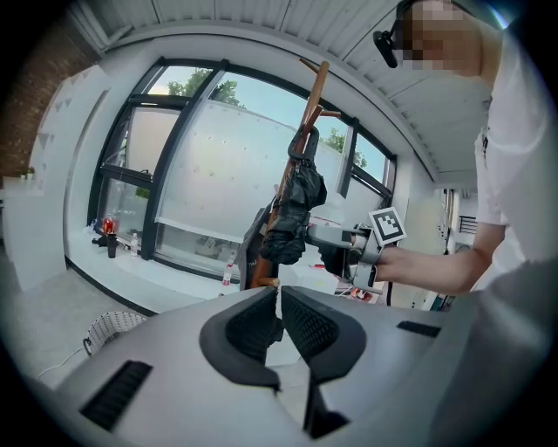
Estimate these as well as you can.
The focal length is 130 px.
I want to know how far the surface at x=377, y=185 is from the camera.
Seen from the camera, the surface at x=377, y=185 lies at a depth of 140.3 cm.
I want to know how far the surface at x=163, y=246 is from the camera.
Seen from the camera, the surface at x=163, y=246 lies at a depth of 103.0 cm.
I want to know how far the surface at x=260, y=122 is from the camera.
Seen from the camera, the surface at x=260, y=122 lies at a depth of 108.7 cm.
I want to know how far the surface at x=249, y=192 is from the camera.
Seen from the camera, the surface at x=249, y=192 lies at a depth of 114.8 cm.
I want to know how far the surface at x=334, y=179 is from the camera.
Seen from the camera, the surface at x=334, y=179 lies at a depth of 131.8 cm.
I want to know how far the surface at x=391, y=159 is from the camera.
Seen from the camera, the surface at x=391, y=159 lies at a depth of 148.8 cm.
